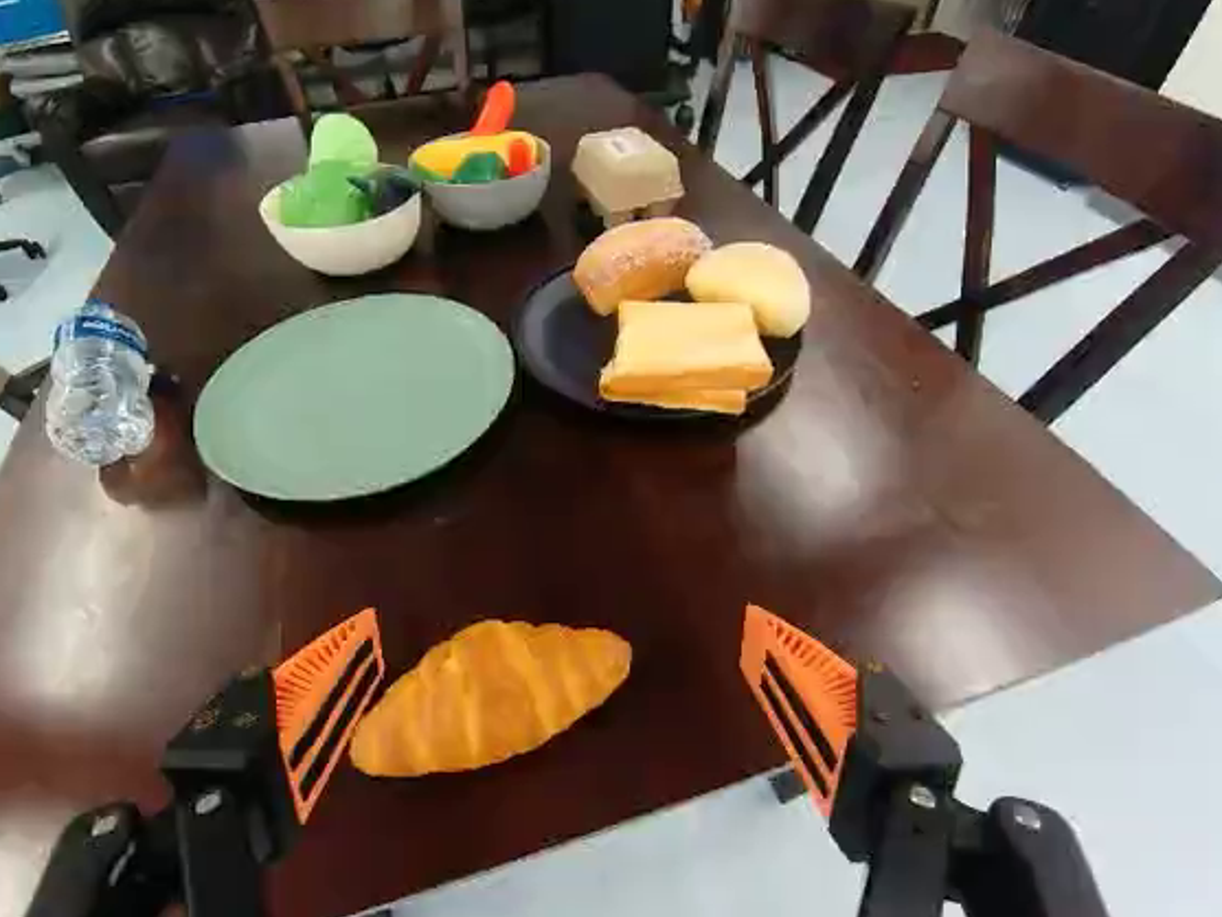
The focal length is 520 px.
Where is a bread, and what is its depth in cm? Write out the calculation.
Location: (499, 689)
Edge pixels: (361, 767), (601, 630)
Size in the image = sqrt((601 - 361)^2 + (767 - 630)^2) = 276 px
Actual size: about 13.2 cm
Distance from the camera = focal length * actual size / size in the image = 520 * 13.2 / 276 = 24.9 cm
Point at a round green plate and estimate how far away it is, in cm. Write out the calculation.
Location: (356, 395)
Edge pixels: (198, 443), (511, 353)
Size in the image = sqrt((511 - 198)^2 + (443 - 353)^2) = 326 px
Actual size: about 25.2 cm
Distance from the camera = focal length * actual size / size in the image = 520 * 25.2 / 326 = 40.2 cm
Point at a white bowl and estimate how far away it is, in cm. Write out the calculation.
Location: (352, 251)
Edge pixels: (269, 229), (416, 236)
Size in the image = sqrt((416 - 269)^2 + (236 - 229)^2) = 147 px
Actual size: about 14.4 cm
Distance from the camera = focal length * actual size / size in the image = 520 * 14.4 / 147 = 50.9 cm
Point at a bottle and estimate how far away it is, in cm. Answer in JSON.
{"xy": [97, 400], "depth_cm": 38.4}
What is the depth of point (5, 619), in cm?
32.0
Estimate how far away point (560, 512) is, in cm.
36.3
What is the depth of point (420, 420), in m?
0.417
